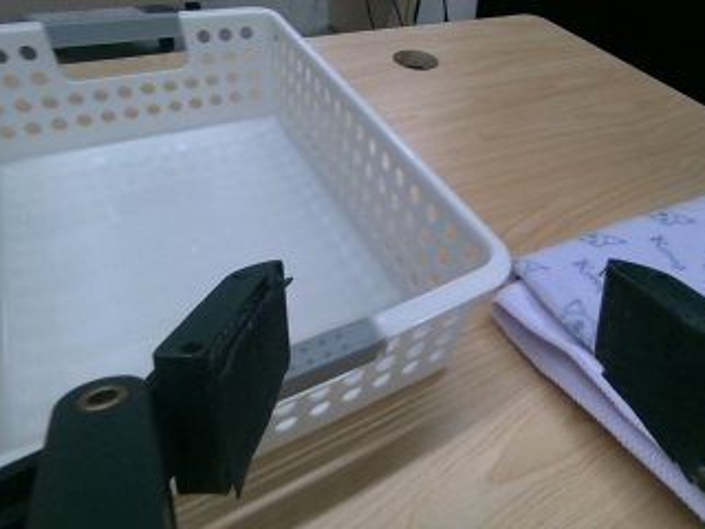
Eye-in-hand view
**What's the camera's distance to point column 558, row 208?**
In camera coordinates, point column 558, row 208 has a depth of 33.6 cm.

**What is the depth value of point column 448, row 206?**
The depth of point column 448, row 206 is 20.7 cm.

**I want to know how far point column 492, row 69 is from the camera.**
The z-distance from the camera to point column 492, row 69 is 49.6 cm.

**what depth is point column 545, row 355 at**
The scene depth at point column 545, row 355 is 23.5 cm.

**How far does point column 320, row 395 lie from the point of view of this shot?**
Point column 320, row 395 lies at roughly 19.1 cm from the camera.

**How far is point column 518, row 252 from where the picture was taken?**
In this image, the depth of point column 518, row 252 is roughly 30.3 cm.

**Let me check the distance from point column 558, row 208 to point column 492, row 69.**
Measured point to point, point column 558, row 208 and point column 492, row 69 are 23.1 cm apart.

